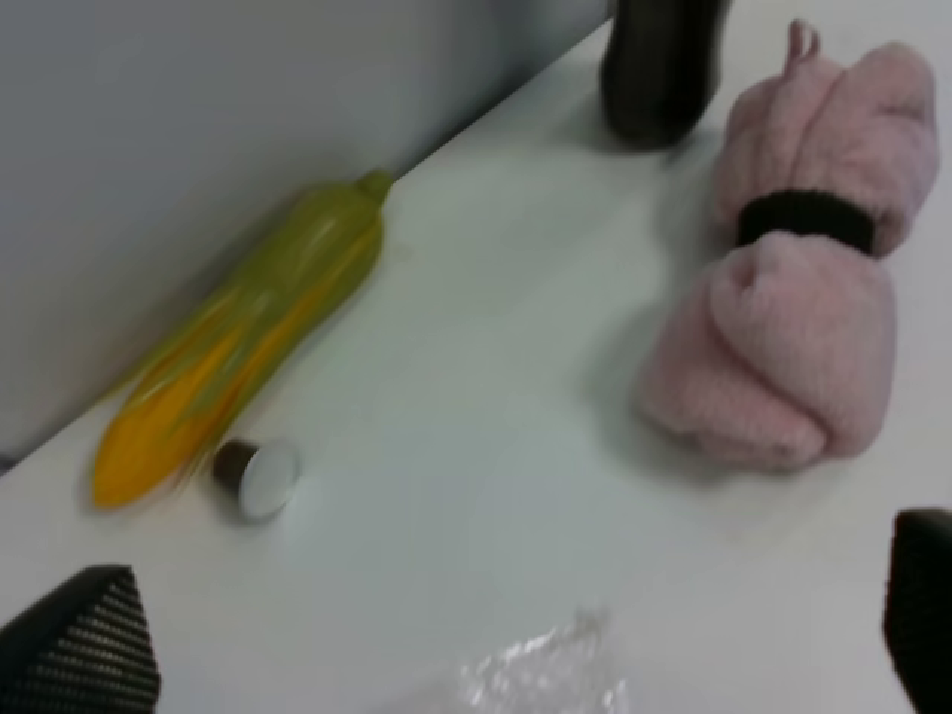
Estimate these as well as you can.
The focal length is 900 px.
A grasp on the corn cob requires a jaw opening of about 4.6 cm.
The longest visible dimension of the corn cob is 22.9 cm.
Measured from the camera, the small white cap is 41.2 cm away.
